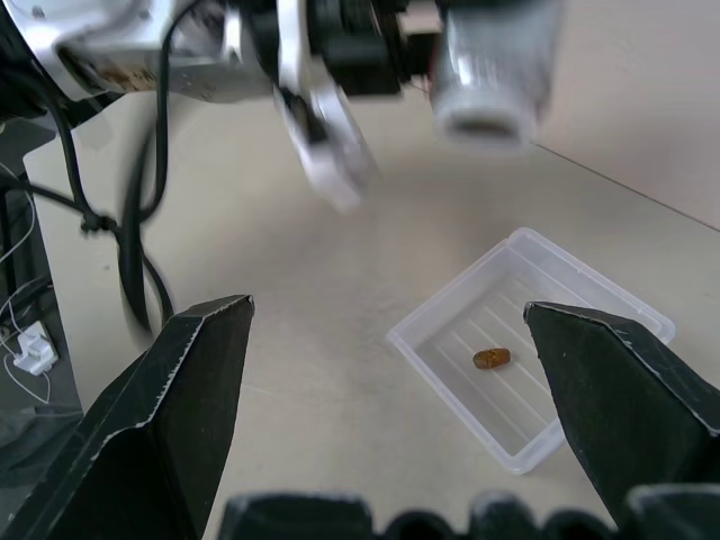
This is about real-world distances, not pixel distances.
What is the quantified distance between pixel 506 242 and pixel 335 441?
16.5cm

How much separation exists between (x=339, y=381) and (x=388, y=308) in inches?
2.31

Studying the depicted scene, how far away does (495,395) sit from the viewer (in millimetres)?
248

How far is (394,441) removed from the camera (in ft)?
0.814

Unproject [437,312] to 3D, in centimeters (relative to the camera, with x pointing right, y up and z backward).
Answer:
(5.3, -2.7, -28.0)

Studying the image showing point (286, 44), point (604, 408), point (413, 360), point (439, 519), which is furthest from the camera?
point (413, 360)

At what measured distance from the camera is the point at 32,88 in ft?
0.754

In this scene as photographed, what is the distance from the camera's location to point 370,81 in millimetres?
203

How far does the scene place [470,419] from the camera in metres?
0.236

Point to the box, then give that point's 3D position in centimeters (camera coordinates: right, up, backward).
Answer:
(529, 372), at (10.0, -5.9, -25.2)

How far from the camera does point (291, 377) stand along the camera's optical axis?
0.289 meters

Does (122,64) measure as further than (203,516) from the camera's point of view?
Yes

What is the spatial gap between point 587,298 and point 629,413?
218 mm

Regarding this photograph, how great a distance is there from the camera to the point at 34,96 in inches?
9.20

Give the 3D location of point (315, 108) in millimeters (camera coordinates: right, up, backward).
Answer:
(-16, 69, -188)

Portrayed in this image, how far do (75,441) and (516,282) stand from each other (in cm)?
26.7

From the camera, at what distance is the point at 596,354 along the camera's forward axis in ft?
0.252

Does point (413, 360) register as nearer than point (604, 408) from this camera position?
No
